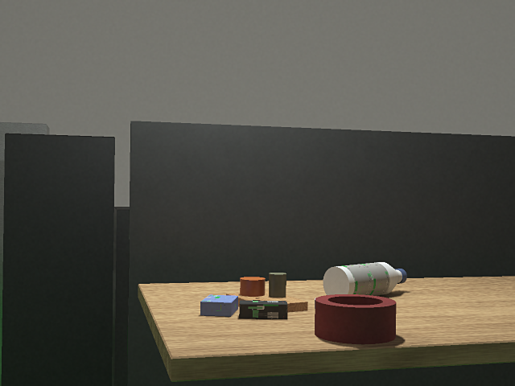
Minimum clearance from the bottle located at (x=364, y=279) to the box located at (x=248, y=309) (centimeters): 16.8
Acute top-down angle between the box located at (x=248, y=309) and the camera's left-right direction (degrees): 0
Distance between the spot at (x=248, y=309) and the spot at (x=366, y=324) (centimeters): 22.3
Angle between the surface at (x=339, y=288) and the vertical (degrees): 0
